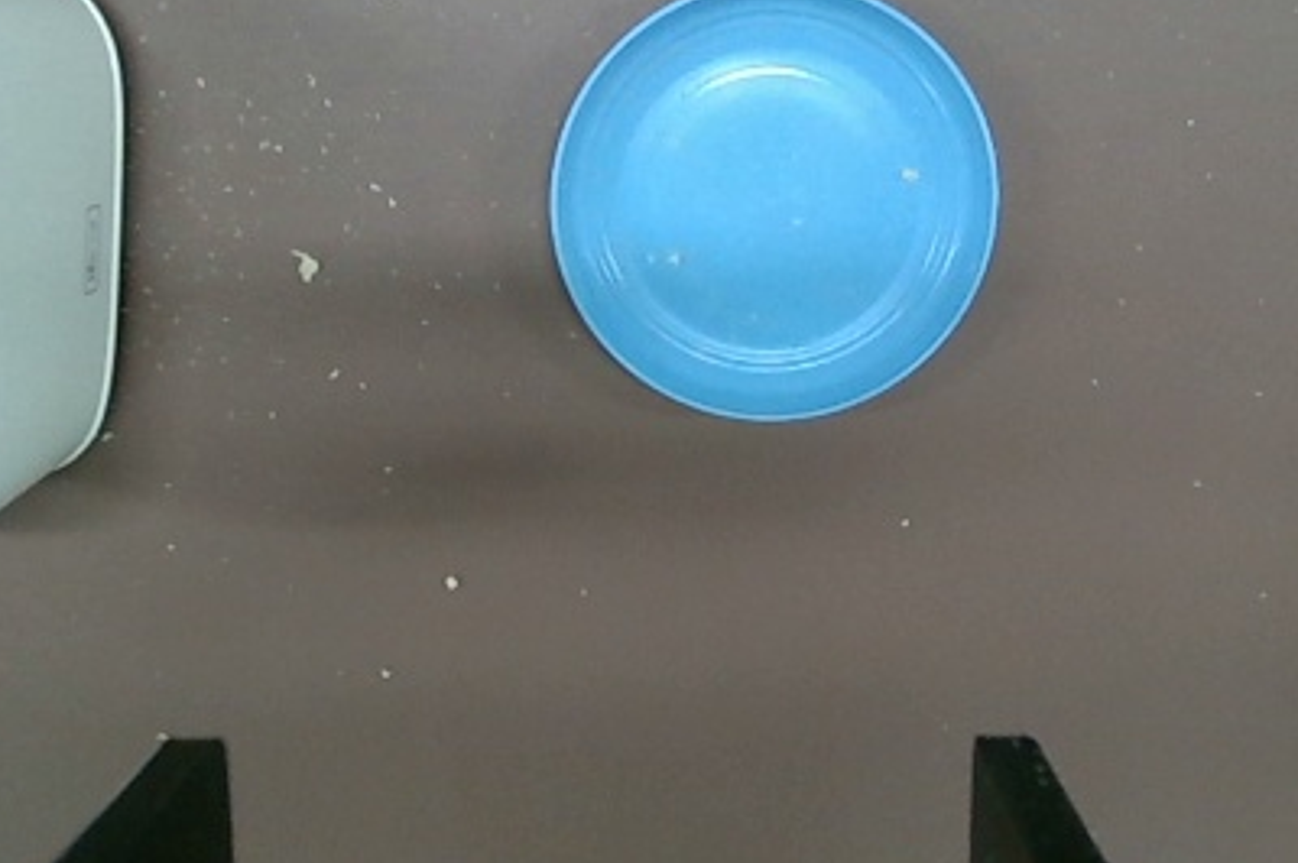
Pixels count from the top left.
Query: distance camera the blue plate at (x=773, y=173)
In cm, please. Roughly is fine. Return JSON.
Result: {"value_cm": 57}
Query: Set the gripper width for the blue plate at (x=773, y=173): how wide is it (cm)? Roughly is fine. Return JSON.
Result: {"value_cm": 20}
